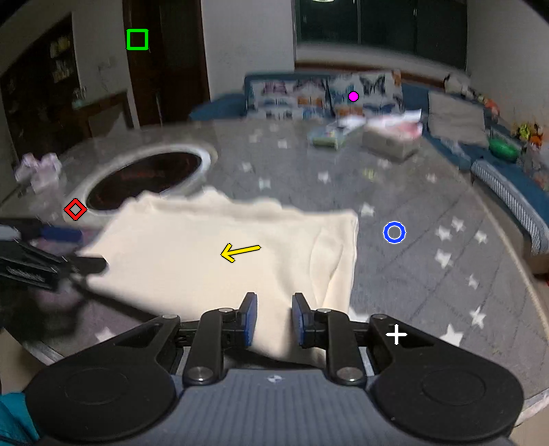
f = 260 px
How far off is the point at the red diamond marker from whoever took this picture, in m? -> 0.357
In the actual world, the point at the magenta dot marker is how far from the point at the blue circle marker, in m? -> 1.869
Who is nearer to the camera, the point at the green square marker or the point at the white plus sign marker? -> point at the white plus sign marker
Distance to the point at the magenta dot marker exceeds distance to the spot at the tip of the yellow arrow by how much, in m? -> 1.481
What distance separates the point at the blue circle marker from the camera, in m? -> 0.265
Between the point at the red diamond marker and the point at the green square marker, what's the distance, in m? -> 2.636
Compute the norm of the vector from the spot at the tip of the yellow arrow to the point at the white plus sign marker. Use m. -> 0.168
